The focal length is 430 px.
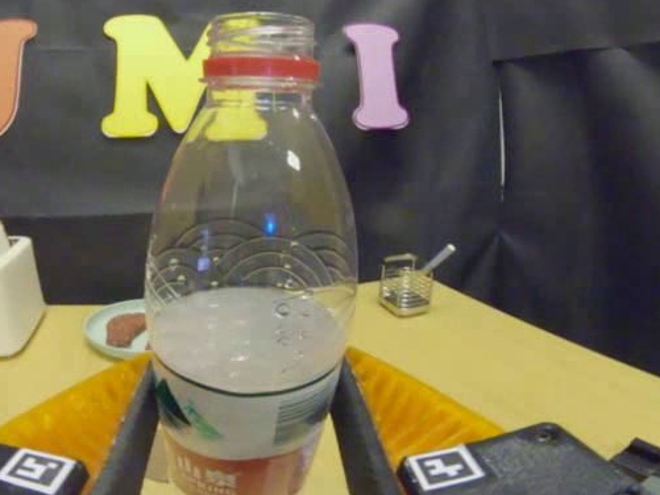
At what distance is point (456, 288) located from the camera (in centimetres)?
123.0

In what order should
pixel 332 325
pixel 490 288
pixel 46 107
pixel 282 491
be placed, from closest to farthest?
1. pixel 332 325
2. pixel 282 491
3. pixel 46 107
4. pixel 490 288

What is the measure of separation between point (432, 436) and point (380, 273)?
98.5 cm

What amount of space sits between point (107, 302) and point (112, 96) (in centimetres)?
47.4

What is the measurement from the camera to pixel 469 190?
1.182 m

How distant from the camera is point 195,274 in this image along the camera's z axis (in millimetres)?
99

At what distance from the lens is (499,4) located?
1.085 m

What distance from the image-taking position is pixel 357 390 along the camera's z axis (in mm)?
125

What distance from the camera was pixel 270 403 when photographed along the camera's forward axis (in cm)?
10.7

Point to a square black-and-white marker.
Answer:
(36, 470)

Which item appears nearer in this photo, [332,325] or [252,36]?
[252,36]

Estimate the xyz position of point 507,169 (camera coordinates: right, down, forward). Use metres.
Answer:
(0.549, -0.248, 1.217)

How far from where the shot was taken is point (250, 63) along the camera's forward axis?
9.0cm

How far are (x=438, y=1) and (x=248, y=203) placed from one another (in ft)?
4.257

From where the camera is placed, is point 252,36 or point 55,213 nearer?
point 252,36

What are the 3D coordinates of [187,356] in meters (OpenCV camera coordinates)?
(-0.035, 0.033, 0.103)

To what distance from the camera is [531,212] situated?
46.14 inches

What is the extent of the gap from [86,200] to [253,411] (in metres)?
0.768
